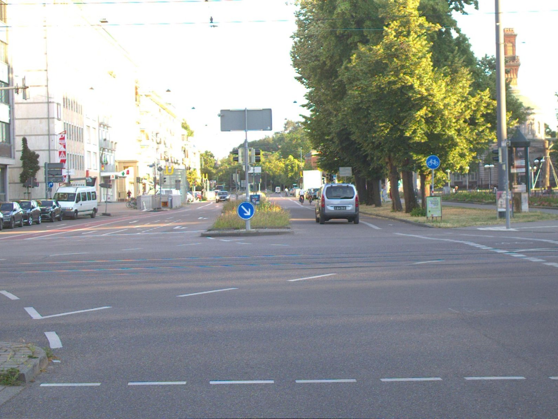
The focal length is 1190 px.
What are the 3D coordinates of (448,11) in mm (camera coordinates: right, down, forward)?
(9171, -10633, 64668)

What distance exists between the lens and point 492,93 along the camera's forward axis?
2375 inches

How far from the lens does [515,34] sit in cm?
5236

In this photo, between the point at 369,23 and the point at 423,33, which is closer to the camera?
the point at 423,33

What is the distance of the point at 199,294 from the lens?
58.2 ft

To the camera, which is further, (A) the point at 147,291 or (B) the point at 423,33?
(B) the point at 423,33

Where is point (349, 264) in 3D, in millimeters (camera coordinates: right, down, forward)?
(1390, 1067, 23501)

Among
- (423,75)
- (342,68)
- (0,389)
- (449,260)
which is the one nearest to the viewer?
(0,389)

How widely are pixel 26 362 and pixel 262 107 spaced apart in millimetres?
36193

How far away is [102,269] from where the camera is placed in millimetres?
24160

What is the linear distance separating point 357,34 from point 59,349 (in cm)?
5974

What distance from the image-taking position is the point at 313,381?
32.7ft

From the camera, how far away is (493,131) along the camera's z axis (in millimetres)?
63425

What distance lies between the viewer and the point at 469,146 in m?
57.6

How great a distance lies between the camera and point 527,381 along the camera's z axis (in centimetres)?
995

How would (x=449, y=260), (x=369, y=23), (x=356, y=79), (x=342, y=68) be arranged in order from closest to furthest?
(x=449, y=260), (x=356, y=79), (x=369, y=23), (x=342, y=68)

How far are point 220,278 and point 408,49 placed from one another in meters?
39.5

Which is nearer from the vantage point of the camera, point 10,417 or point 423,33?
point 10,417

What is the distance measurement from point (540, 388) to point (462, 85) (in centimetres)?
5173

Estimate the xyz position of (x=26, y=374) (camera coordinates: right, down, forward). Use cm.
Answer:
(-206, 134, 973)

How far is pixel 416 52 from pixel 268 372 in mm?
49081

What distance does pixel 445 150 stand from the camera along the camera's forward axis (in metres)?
59.9

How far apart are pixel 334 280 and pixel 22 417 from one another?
11.8 metres
